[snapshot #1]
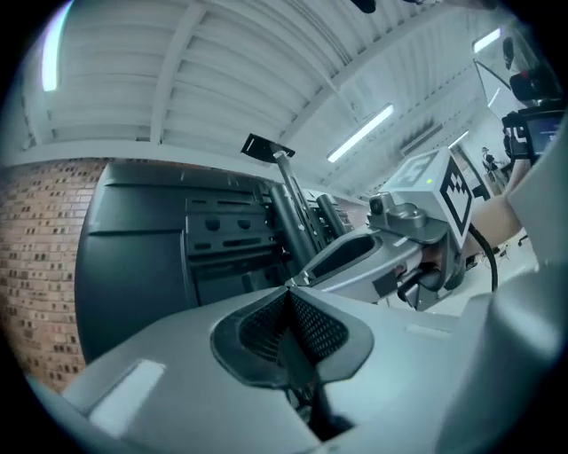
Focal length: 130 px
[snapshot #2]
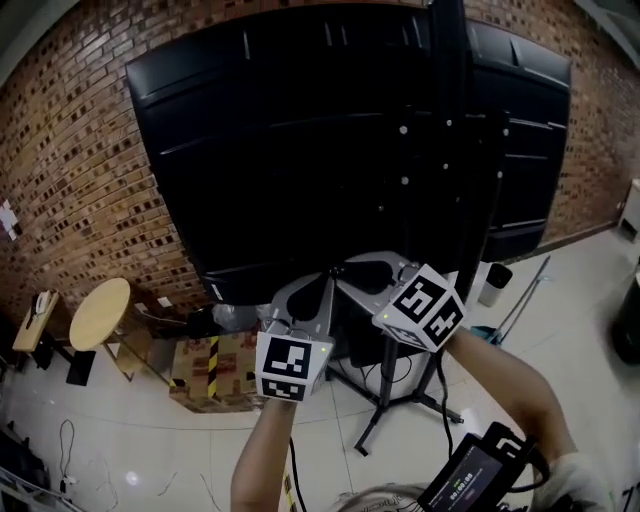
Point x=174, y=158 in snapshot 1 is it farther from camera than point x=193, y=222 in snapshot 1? yes
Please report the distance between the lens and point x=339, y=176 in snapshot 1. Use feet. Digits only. 9.2
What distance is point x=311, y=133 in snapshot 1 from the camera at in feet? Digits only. 5.6
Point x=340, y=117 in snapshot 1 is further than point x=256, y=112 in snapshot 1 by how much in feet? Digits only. 1.1
